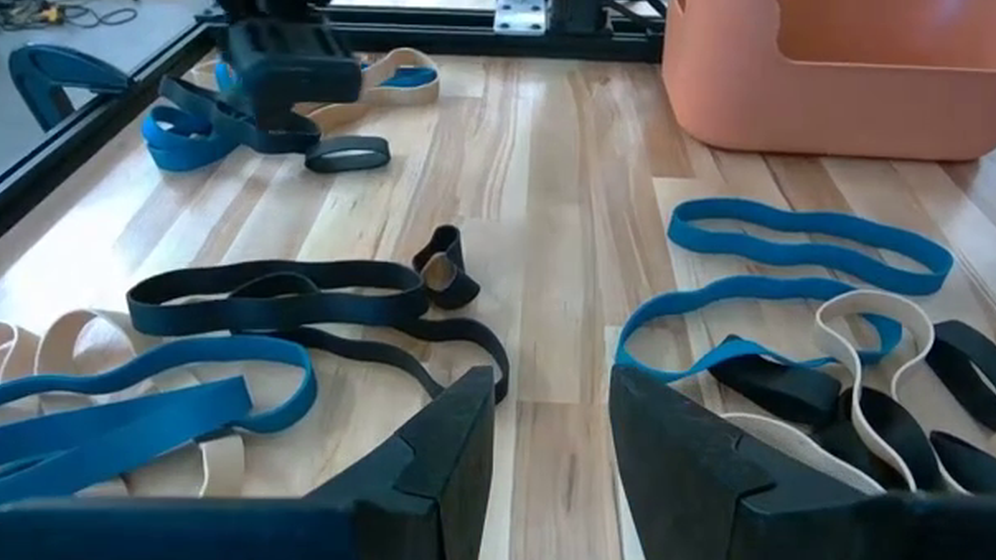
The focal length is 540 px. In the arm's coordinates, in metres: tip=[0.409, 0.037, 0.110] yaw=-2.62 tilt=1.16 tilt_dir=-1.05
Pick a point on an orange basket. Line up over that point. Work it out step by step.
Orange basket: pixel (871, 78)
Where the gripper would land: below the image
Offset right in the image ≈ 0.227 m
Offset up in the image ≈ 0.282 m
Image right, in the arm's axes = (cos(yaw), sin(yaw)) = (cos(-2.62), sin(-2.62)) = (-0.867, -0.498)
Image up, in the arm's axes = (-sin(yaw), cos(yaw)) = (0.498, -0.867)
Move = offset right * image right + offset up * image up = 0.227 * (-0.867, -0.498) + 0.282 * (0.498, -0.867) = (-0.056, -0.358) m
Goal = tip + move = (0.409, 0.037) + (-0.056, -0.358) = (0.353, -0.321) m
Distance to move = sqrt((-0.056)^2 + (-0.358)^2) = 0.362 m
Lined up before the move (within 0.02 m)? 0.362 >= 0.02, so no
